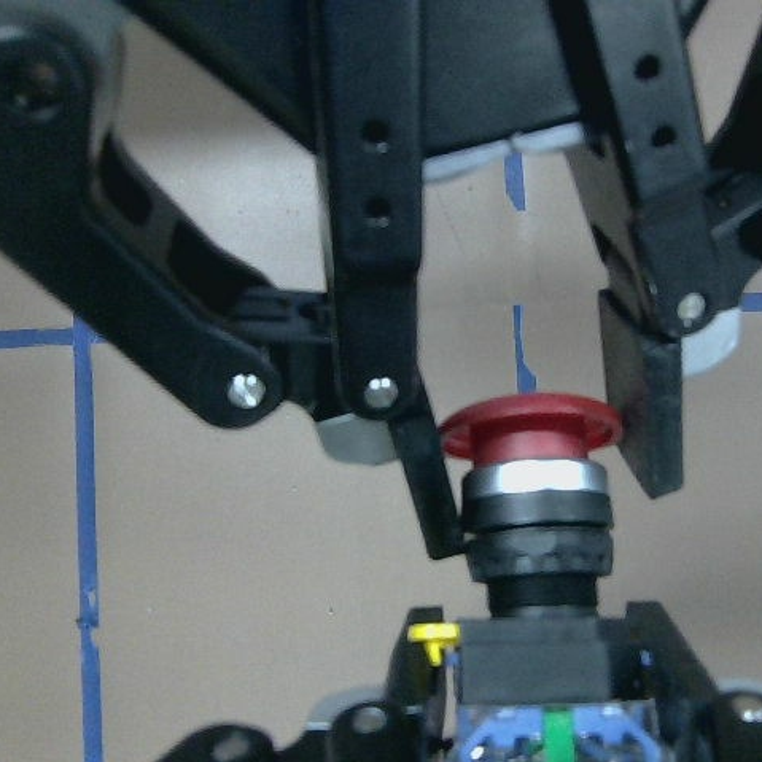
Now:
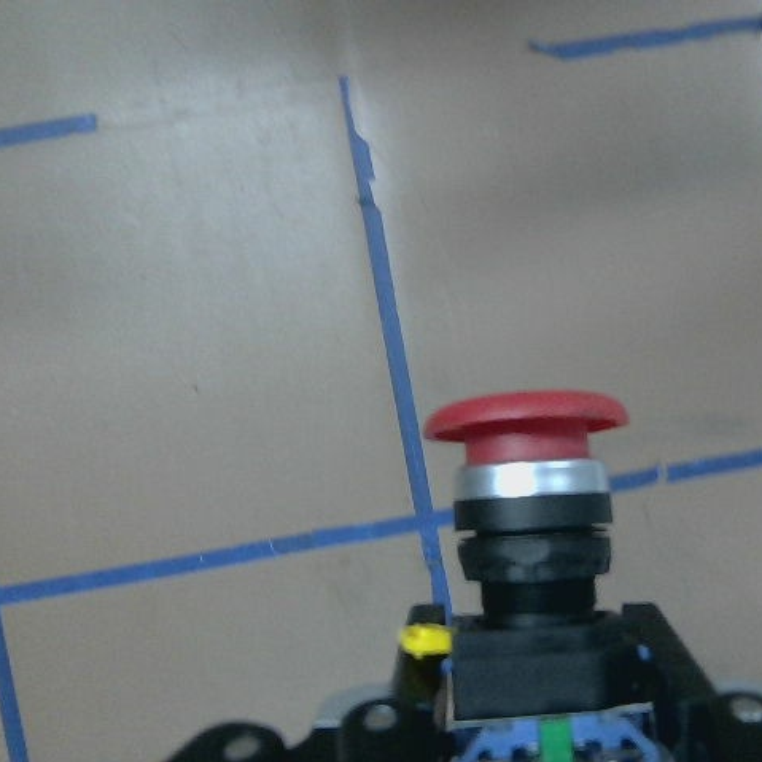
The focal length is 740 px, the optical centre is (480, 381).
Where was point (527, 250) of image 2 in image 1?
[687, 507]
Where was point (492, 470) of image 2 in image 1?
moved
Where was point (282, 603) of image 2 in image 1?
out of view
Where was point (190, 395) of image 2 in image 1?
[324, 614]
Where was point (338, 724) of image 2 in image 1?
on the gripper
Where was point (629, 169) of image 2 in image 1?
out of view
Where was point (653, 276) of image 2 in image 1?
out of view
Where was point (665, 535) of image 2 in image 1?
out of view
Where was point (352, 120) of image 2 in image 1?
[522, 353]
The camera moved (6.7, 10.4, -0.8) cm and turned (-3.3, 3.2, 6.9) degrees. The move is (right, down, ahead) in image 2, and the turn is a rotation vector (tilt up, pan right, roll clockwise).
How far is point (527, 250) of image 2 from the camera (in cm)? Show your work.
In image 1: (687, 507)
Lens distortion: small
Corrected for the turn = (687, 507) rotated by (3.3, -3.2, -6.9) degrees = (653, 439)
Shift in y = 439 - 250 = 189 px
Pixels from centre = 439 - 381 = 58 px
Depth = (focal length × move down - pixels from centre × move ahead) / shift = (740 × 10.4 - 58 × (-0.8)) / 189 = (7696 - (-46.4)) / 189 = 7742.4 / 189 = 41.0 cm
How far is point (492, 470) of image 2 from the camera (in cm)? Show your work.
In image 1: it moved, so can't triangulate
Depth ≈ 13.5 cm
